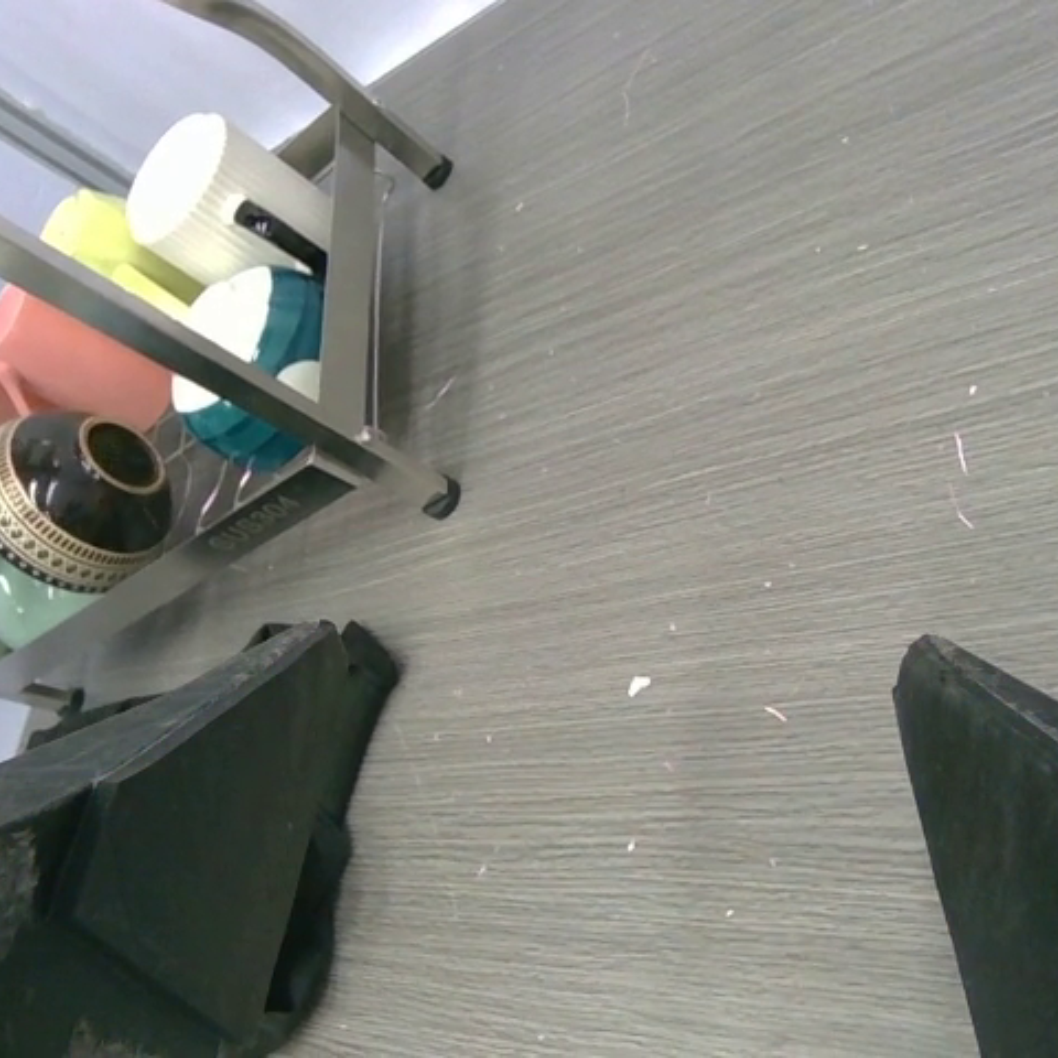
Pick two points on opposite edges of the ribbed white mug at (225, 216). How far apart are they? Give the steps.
Real size: about 8.0 cm
Endpoints: (185, 270), (271, 155)
Apparent size = sqrt((271 - 185)^2 + (270 - 155)^2) = 144 px
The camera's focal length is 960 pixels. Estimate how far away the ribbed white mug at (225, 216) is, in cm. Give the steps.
Depth = focal length * real size / apparent size = 960 * 8.0 / 144 = 53.3 cm
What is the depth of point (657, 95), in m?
0.52
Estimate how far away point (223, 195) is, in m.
0.51
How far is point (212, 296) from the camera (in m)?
0.51
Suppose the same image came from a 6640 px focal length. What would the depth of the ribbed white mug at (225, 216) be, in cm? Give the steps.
Depth = focal length * real size / apparent size = 6640 * 8.0 / 144 = 368.9 cm
